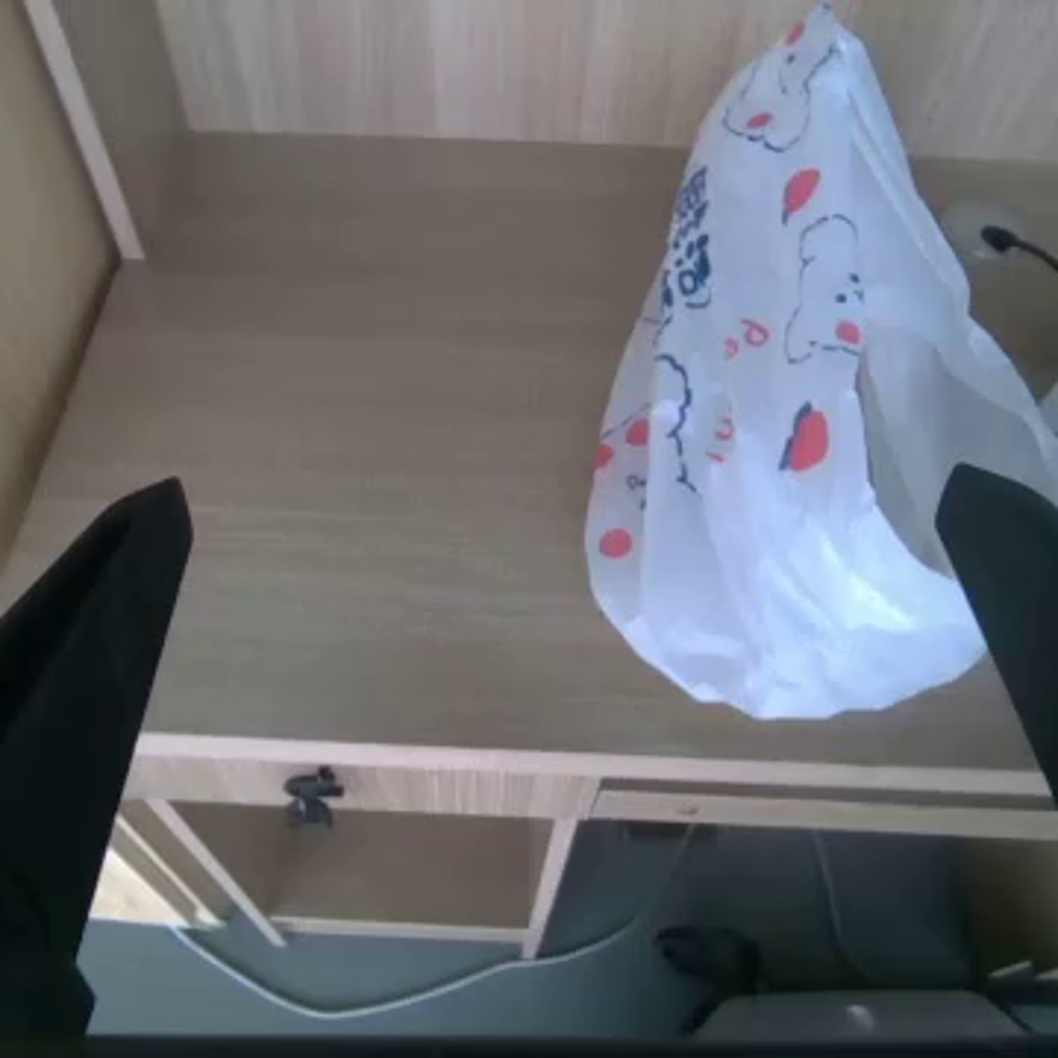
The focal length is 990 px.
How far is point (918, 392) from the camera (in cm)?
52.4
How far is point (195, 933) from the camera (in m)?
1.044
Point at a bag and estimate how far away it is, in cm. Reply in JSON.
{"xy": [812, 380], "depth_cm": 38.6}
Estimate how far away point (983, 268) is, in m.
0.621
